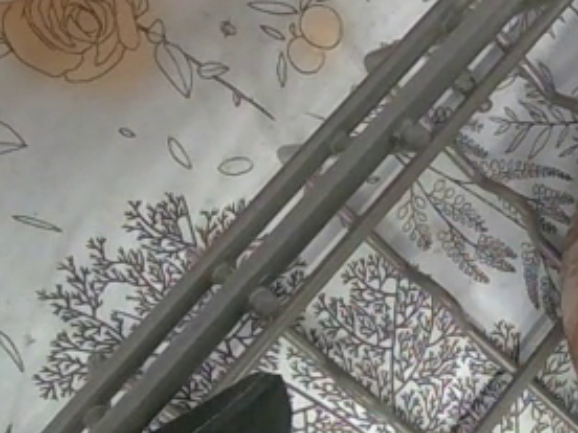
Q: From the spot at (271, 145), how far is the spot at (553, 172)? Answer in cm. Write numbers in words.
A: Seven centimetres
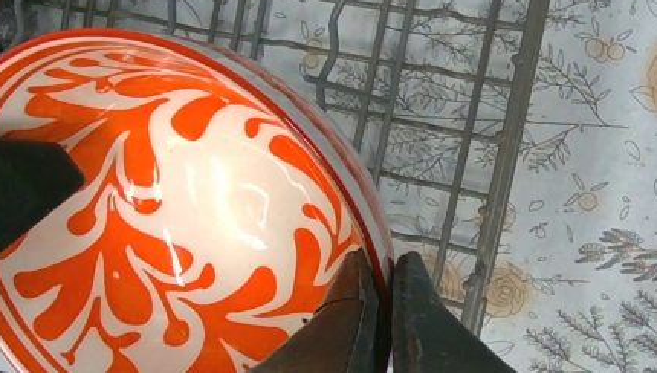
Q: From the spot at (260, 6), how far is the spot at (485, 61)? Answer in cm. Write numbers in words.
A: Thirteen centimetres
